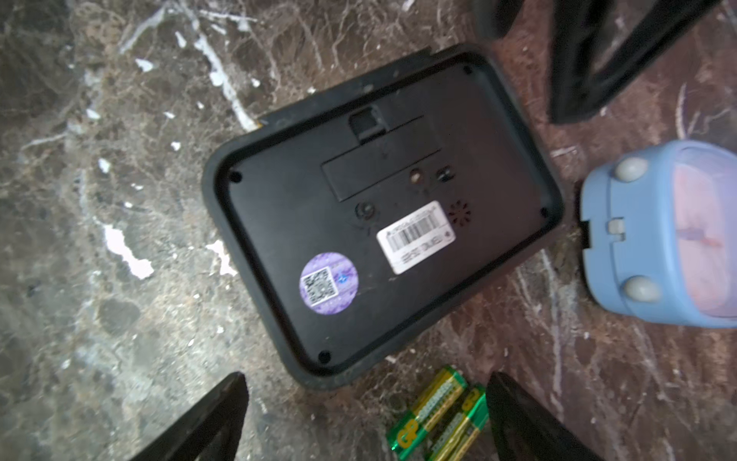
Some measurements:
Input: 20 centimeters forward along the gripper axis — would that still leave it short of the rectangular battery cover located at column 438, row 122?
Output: Nope.
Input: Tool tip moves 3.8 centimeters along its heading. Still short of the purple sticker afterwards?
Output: Nope.
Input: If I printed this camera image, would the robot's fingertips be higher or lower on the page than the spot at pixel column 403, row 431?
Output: In the camera image, the robot's fingertips appear higher than the spot at pixel column 403, row 431.
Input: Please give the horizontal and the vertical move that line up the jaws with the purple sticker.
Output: Shift it 1.6 centimeters left and 2.6 centimeters up.
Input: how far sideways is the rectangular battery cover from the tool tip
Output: Estimate: 3.4 centimeters right.
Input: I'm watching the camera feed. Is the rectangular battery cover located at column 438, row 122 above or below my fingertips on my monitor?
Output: The rectangular battery cover located at column 438, row 122 appears above the fingertips in the picture.
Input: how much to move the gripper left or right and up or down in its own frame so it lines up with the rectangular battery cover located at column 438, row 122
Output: It's 3.4 centimeters right and 7.8 centimeters up.
